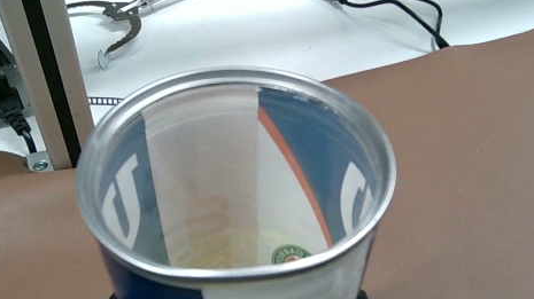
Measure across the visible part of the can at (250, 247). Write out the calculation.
Actual size ≈ 6.5 cm
Edges: (99, 247), (371, 247)
Size in the image = 371 - 99 = 272 px
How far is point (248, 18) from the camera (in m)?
0.633
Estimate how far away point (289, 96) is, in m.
0.151
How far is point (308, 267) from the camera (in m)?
0.096
